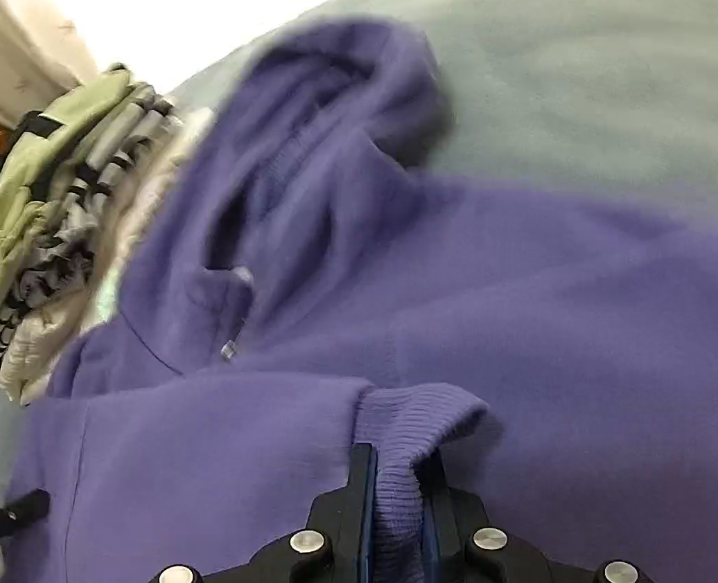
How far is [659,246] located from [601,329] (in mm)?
49

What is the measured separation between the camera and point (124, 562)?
0.465 ft

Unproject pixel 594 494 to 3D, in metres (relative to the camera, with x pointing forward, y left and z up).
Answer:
(0.102, -0.070, -0.059)

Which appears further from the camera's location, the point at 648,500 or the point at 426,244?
the point at 426,244

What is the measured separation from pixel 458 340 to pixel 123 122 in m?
0.420

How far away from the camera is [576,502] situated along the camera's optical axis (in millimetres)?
103

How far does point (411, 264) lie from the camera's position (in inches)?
7.26

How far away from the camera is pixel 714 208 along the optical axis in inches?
5.34

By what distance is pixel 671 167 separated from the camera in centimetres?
15.5

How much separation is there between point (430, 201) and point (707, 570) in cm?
18.8

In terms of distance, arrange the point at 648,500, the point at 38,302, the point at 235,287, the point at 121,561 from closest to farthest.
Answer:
the point at 648,500 < the point at 121,561 < the point at 235,287 < the point at 38,302

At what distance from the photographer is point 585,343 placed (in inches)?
5.01

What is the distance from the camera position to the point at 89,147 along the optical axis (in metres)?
0.352

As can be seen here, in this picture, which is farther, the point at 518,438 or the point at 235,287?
the point at 235,287

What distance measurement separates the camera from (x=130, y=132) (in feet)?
1.270

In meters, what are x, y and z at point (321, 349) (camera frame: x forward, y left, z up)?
(0.173, 0.015, -0.023)

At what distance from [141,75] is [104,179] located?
120.5cm

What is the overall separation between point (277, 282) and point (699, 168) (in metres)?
0.213

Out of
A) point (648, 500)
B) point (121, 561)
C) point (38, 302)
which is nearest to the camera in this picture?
point (648, 500)

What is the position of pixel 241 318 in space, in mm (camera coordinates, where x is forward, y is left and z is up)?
(212, 60, -13)

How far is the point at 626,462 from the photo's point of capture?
102 millimetres

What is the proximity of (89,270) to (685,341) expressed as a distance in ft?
1.390

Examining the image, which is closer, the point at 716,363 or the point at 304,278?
the point at 716,363
